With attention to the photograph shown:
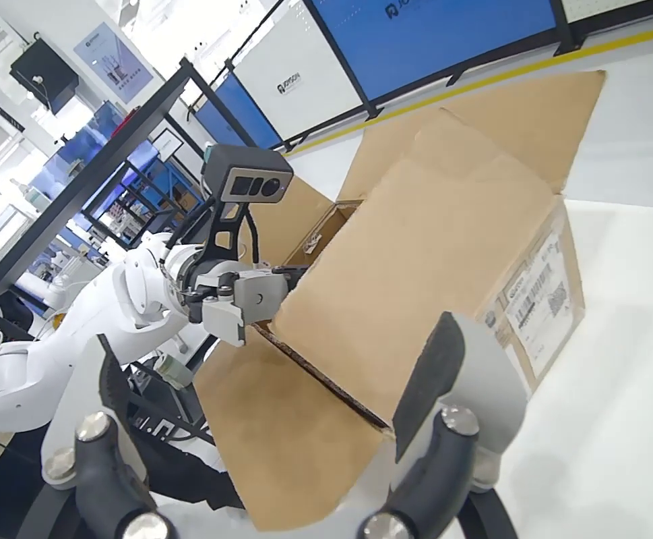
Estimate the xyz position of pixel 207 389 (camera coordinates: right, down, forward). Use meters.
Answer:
(-0.154, 0.158, 0.392)

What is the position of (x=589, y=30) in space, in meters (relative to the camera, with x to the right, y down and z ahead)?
(1.388, -1.256, 1.864)

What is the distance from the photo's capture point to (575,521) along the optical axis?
10.04 inches

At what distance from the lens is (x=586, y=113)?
29.0cm

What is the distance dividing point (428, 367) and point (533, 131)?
31.1 cm

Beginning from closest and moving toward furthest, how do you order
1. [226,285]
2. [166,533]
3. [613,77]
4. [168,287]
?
[166,533] < [226,285] < [168,287] < [613,77]

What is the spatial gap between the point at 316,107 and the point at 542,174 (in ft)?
11.60

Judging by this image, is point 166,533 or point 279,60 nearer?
point 166,533

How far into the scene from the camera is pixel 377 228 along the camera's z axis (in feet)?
0.92

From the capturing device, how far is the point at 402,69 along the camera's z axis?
2688 mm

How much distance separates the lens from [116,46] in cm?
337.2

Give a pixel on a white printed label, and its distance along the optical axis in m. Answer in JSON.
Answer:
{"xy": [535, 297], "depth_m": 0.296}

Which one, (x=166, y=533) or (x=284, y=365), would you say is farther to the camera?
(x=284, y=365)

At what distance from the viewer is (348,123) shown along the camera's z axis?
336.5cm

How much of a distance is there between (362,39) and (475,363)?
3104mm

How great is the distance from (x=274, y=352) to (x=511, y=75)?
96.33 inches

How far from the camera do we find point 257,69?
345.3 cm

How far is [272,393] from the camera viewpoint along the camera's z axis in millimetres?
321
